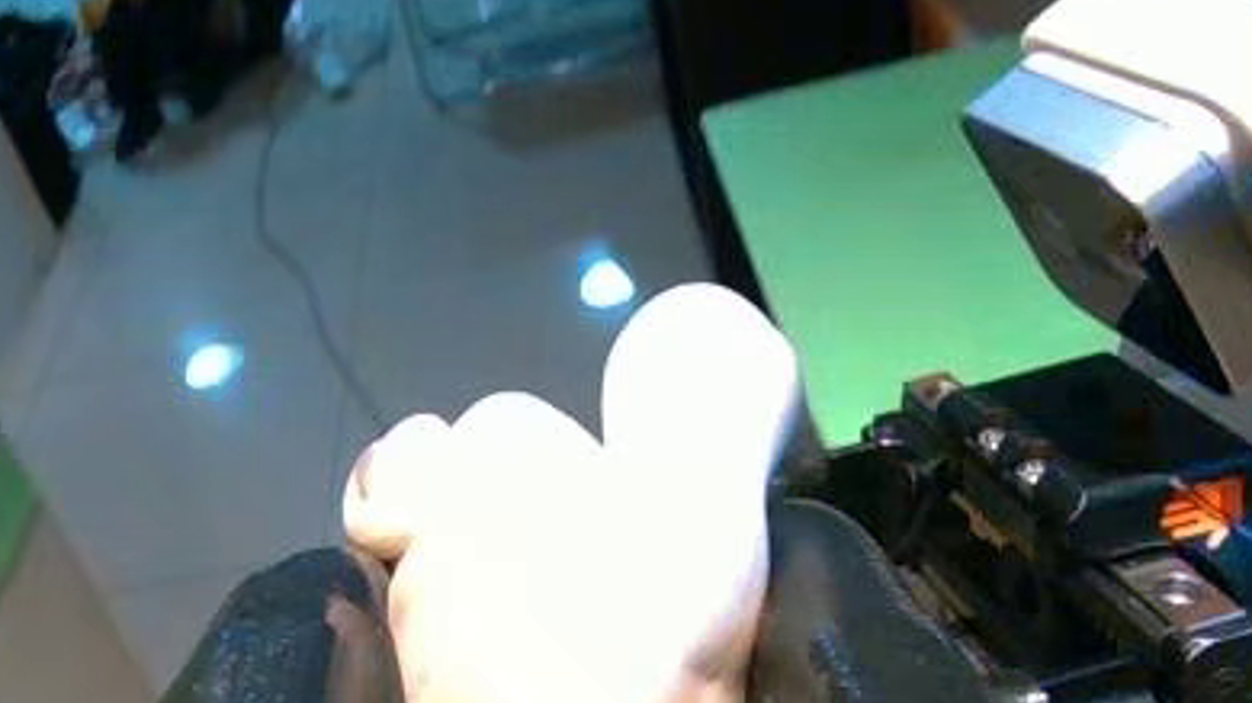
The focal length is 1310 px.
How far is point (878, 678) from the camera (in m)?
0.072
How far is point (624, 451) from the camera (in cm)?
9.4
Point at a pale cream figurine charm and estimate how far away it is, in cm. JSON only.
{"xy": [576, 589], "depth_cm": 8.5}
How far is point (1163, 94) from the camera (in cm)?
13.1
